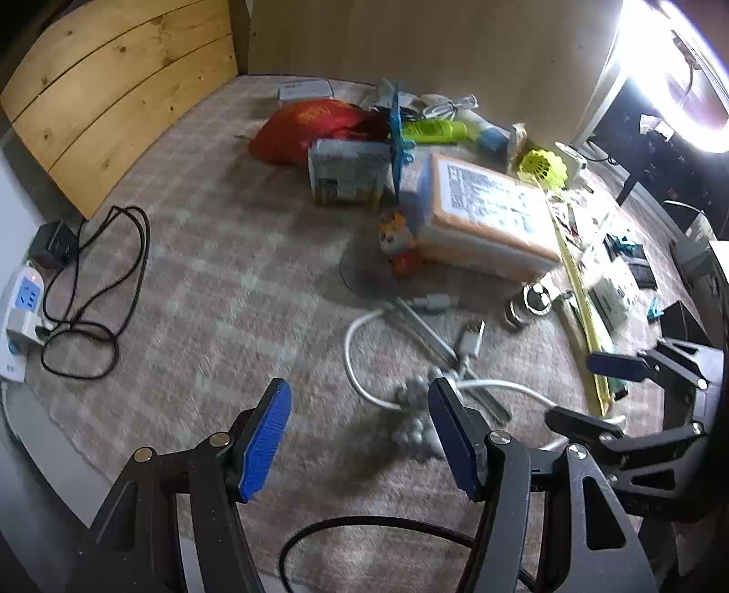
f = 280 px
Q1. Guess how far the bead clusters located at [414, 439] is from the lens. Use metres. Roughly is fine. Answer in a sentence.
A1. Seen from the camera, the bead clusters located at [414, 439] lies at a depth of 0.14 metres.

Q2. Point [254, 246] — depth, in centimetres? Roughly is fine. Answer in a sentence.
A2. The depth of point [254, 246] is 20 centimetres.

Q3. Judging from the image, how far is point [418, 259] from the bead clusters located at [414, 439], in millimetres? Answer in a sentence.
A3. A straight line from point [418, 259] to the bead clusters located at [414, 439] would be 118 millimetres long.

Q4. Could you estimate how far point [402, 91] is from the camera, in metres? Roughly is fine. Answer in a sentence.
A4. The camera sees point [402, 91] at a depth of 0.32 metres.

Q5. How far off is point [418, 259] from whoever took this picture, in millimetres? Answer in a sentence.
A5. Relative to the camera, point [418, 259] sits at a depth of 191 millimetres.

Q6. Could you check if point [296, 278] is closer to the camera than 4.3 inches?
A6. Nope.

